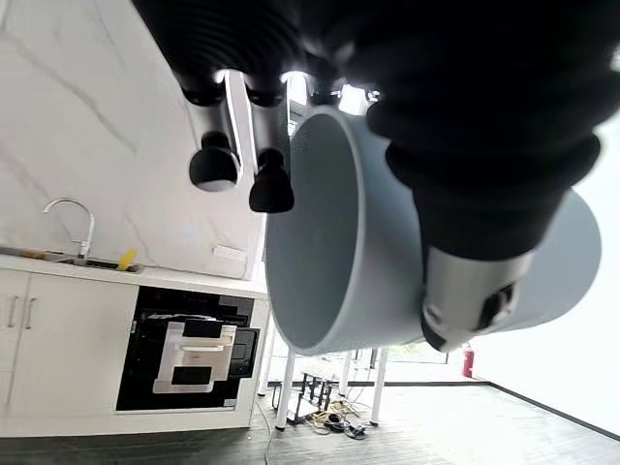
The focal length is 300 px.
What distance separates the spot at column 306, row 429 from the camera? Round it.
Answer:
Around 167 cm
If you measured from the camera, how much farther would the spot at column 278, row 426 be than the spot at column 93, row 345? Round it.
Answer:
Around 34 cm
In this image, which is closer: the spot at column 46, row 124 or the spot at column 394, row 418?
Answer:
The spot at column 46, row 124
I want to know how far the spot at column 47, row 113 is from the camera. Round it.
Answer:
Around 148 cm
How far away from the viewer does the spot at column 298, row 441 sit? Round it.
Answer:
Around 154 cm
